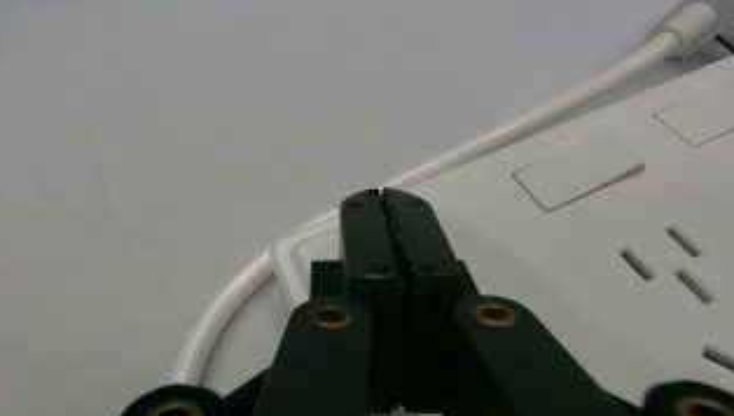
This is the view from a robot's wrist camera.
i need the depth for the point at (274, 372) 5.9 cm
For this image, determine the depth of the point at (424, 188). 12.7 cm
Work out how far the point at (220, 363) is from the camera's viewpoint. 12.8 cm
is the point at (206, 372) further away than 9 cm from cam Yep
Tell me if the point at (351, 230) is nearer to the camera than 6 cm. Nope
